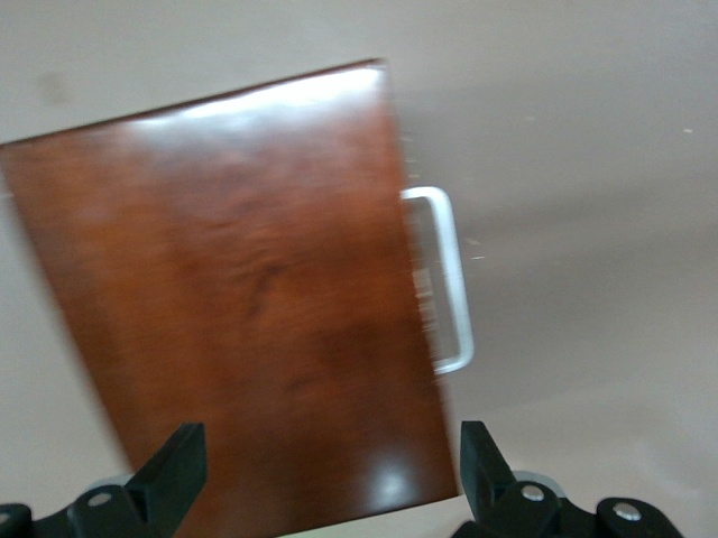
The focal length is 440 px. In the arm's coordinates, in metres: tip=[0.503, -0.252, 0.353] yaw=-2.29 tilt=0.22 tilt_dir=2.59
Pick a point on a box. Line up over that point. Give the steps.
Box: at (247, 303)
Spot straight below the gripper: (339, 298)
Error right in the picture ≈ -0.065 m
Error up in the picture ≈ -0.001 m
Picture right, in the arm's axes = (cos(yaw), sin(yaw)) = (cos(-2.29), sin(-2.29)) = (-0.659, -0.752)
Picture up, in the arm's axes = (-sin(yaw), cos(yaw)) = (0.752, -0.659)
Move = error right × picture right + error up × picture up = -0.065 × (-0.659, -0.752) + (-0.001) × (0.752, -0.659) = (0.042, 0.050) m
Target = tip + move = (0.503, -0.252) + (0.042, 0.050) = (0.545, -0.202) m
Distance to move = √(0.042² + 0.050²) = 0.065 m
Lined up before moving (within 0.02 m)? 0.065 ≥ 0.02, so no
